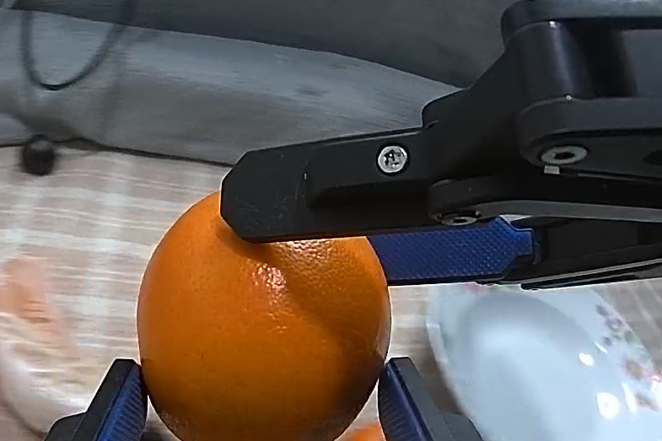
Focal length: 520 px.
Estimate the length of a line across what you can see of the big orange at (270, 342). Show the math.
Actual size ≈ 5.9 cm
Edges: (137, 302), (378, 375)
Size in the image = √((378 − 137)² + (375 − 302)²) = 252 px
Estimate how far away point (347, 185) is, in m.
0.09
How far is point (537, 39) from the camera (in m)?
0.06
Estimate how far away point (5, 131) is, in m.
0.29
